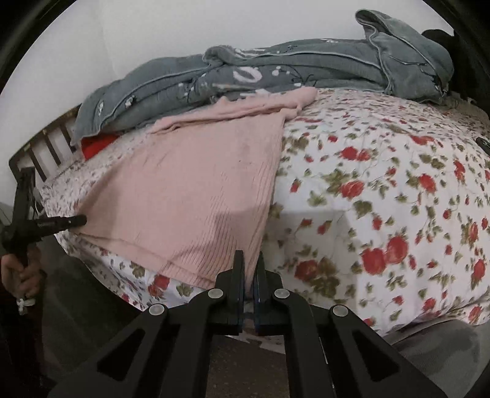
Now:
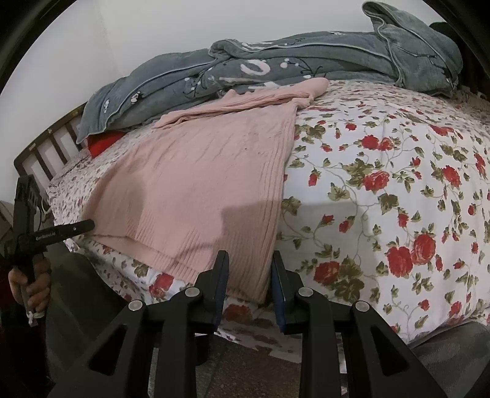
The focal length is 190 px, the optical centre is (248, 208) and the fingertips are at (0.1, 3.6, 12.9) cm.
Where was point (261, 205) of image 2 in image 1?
[249, 212]
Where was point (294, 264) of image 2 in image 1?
[278, 261]
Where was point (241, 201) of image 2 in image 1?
[231, 208]
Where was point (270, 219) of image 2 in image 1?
[258, 224]
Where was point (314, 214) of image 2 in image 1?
[295, 218]
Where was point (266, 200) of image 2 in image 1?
[254, 207]
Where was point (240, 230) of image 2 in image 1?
[230, 234]
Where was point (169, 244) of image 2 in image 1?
[164, 247]
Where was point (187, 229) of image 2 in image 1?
[181, 233]
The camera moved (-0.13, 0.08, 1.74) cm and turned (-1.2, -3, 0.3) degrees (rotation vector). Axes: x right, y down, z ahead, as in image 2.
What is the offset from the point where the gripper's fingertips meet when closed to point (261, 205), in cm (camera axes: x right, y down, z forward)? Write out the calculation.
Same point in image 1: (249, 212)
Lens distortion: small
With the camera's turn undone = (249, 212) rotated by (1.2, 3, -0.3) degrees = (259, 208)
Parallax in y = 208 - 205 = 3 px, too small to triangulate
Depth by eye ≈ 13.0 cm
Right of the camera = (x - centre x) · depth / focal length = (261 - 248) · 13.0 / 190 = 0.9 cm
Down from the camera = (y - centre y) · depth / focal length = (205 - 208) · 13.0 / 190 = -0.2 cm
From the fingertips = (right, down, depth) - fingertips = (0.9, -0.2, 13.0) - (0.1, 3.6, 12.9) = (0.8, -3.8, 0.1) cm
Would closing now pinch that exact spot? no
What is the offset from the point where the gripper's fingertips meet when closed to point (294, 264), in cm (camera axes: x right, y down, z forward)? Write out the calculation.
Same point in image 1: (278, 261)
Lens distortion: small
With the camera's turn undone = (278, 261) rotated by (1.2, 3, -0.3) degrees = (288, 257)
Parallax in y = 257 - 264 = -7 px, too small to triangulate
Depth by eye ≈ 11.9 cm
Right of the camera ≈ 3.0 cm
Down from the camera ≈ 3.6 cm
From the fingertips = (right, down, depth) - fingertips = (3.0, 3.6, 11.9) - (0.1, 3.6, 12.9) = (2.9, 0.0, -1.0) cm
Would closing now pinch that exact spot? maybe
